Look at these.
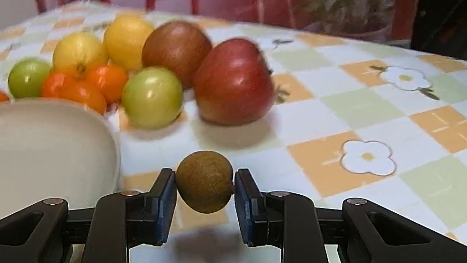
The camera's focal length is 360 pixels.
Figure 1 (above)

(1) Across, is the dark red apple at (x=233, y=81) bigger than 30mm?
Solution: Yep
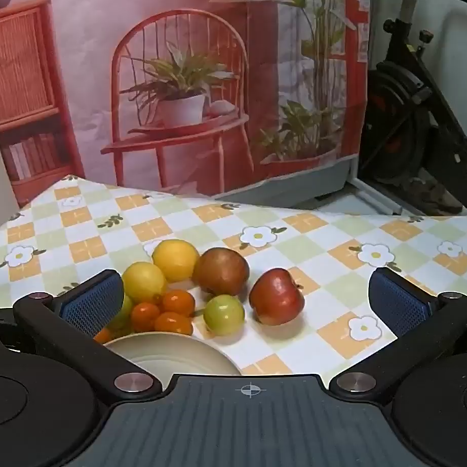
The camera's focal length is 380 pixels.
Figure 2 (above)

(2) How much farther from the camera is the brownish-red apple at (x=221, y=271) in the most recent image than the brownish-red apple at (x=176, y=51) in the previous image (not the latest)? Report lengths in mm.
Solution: 147mm
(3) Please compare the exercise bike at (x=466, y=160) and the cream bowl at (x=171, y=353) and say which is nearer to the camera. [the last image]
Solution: The cream bowl
